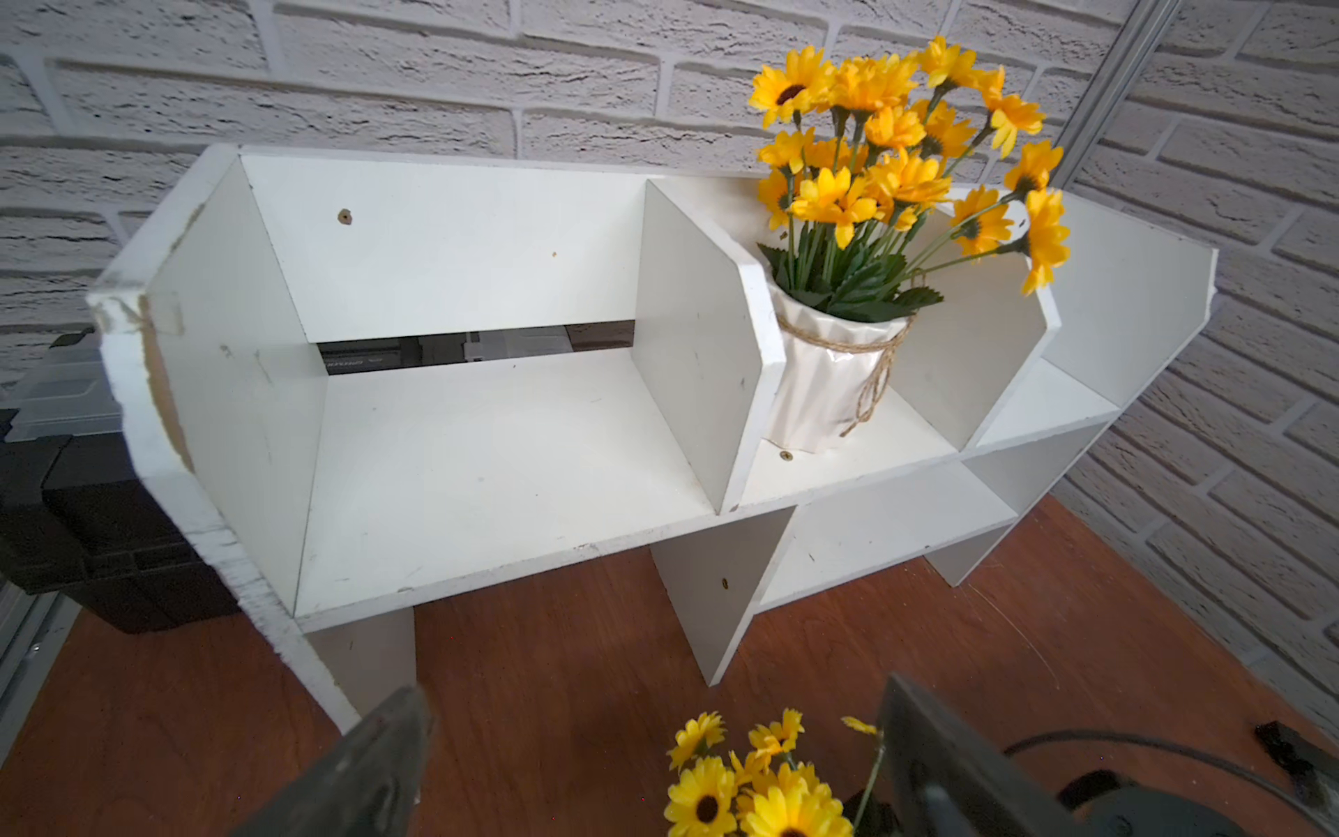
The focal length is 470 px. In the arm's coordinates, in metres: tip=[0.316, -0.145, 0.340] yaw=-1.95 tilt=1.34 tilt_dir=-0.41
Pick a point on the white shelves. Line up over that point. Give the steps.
White shelves: at (494, 464)
Spot straight below the gripper: below the picture
Gap right in the picture ≈ -0.076 m
Gap up in the picture ≈ 0.132 m
Picture right, in the arm's axes = (cos(yaw), sin(yaw)) = (cos(-1.95), sin(-1.95)) = (-0.370, -0.929)
Picture up, in the arm's axes = (-sin(yaw), cos(yaw)) = (0.929, -0.370)
Move = gap right * picture right + gap up * picture up = -0.076 * (-0.370, -0.929) + 0.132 * (0.929, -0.370) = (0.151, 0.022) m
Goal = tip + move = (0.316, -0.145) + (0.151, 0.022) = (0.467, -0.123) m
Distance to move = sqrt(0.151^2 + 0.022^2) = 0.153 m
Lined up to begin with (within 0.02 m)? 0.153 >= 0.02, so no
